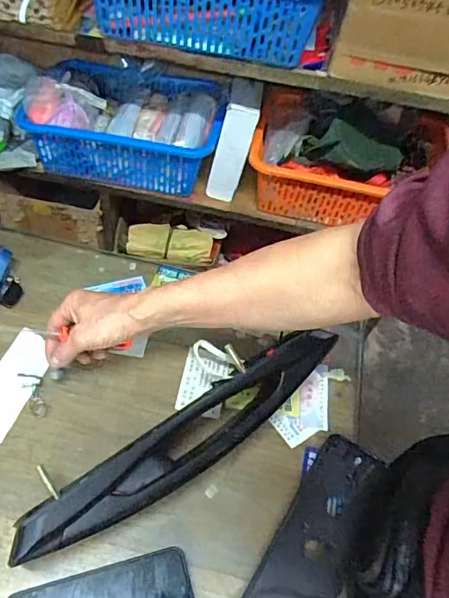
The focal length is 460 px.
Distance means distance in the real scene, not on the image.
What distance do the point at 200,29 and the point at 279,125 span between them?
0.345m

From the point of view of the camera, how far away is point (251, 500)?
1.569 feet

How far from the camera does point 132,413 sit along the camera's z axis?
0.526 meters

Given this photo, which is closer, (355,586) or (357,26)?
(355,586)

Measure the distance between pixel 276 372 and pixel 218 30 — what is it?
2.528 ft

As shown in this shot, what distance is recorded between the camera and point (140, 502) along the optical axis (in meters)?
0.413

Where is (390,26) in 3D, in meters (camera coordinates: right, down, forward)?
(0.300, -0.495, 0.916)

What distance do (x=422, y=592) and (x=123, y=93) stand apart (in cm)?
131.9

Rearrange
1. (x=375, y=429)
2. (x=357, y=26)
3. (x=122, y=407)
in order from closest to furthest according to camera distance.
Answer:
(x=122, y=407)
(x=357, y=26)
(x=375, y=429)

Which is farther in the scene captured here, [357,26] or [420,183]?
[357,26]

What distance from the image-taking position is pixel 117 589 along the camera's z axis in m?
0.394

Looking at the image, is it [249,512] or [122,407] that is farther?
[122,407]

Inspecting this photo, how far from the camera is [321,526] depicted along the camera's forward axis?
0.467 m

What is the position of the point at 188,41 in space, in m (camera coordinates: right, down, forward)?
(-0.078, -0.521, 0.983)

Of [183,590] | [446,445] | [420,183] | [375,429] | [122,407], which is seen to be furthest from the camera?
[375,429]

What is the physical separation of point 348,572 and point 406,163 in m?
1.041

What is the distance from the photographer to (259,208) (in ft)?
4.215

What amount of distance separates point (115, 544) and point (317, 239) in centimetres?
34.9

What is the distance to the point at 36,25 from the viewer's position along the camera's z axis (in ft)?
3.306

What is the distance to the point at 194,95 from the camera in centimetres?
127.9

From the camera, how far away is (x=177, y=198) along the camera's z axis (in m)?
1.275

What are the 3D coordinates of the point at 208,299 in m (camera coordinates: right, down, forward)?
(-0.016, 0.002, 0.446)

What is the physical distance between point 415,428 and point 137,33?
1385 millimetres
